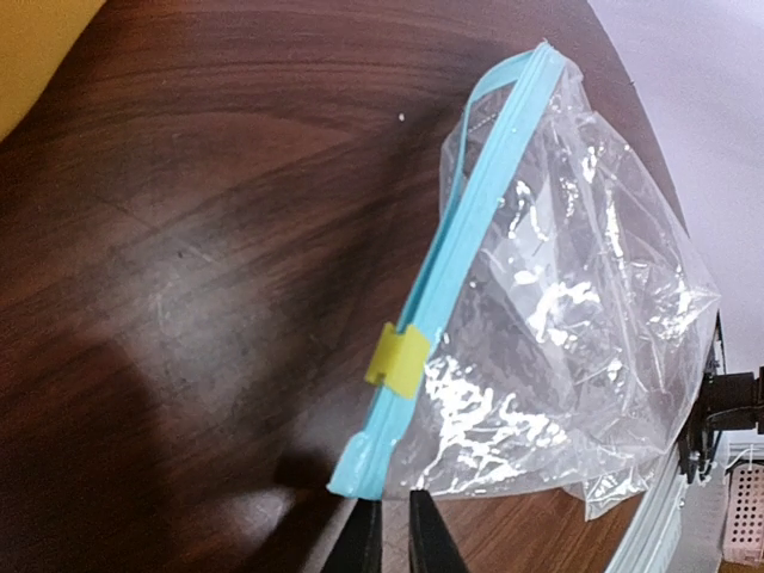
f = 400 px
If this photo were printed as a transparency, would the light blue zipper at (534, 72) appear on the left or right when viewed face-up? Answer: right
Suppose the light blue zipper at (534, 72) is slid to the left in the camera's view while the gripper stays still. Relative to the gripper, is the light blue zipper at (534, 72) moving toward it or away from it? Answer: toward it
